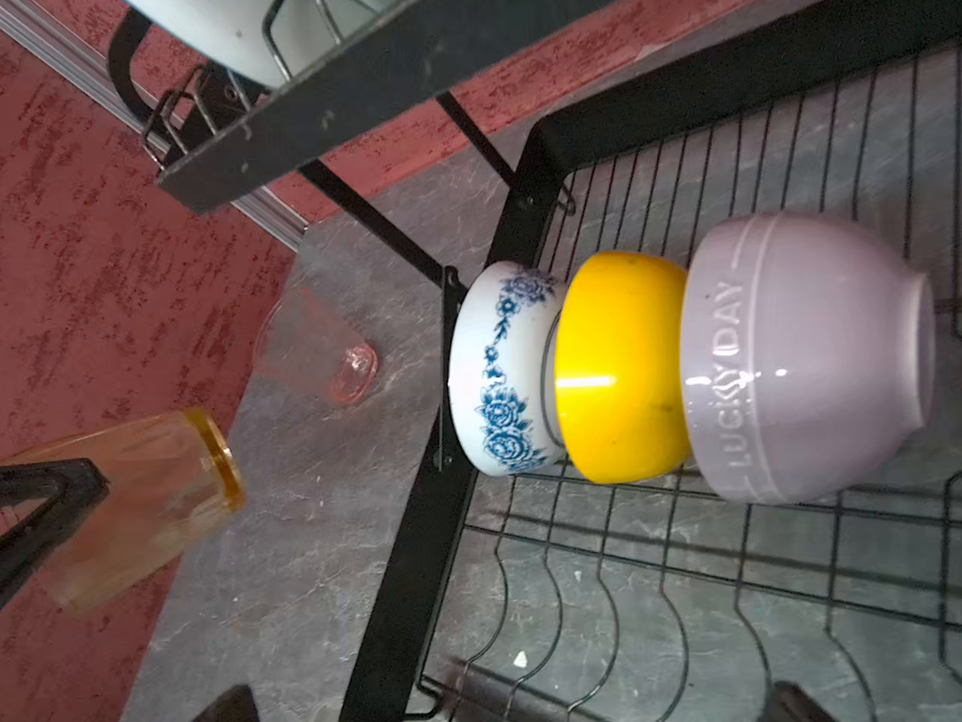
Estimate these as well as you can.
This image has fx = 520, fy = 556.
Which way should the lavender bowl at column 808, row 309 slide to get closer to the centre of the photo, left or right?
left
Moving the lavender bowl at column 808, row 309 away from the photo's centre by pulling: which side is the puller on, left or right?
right
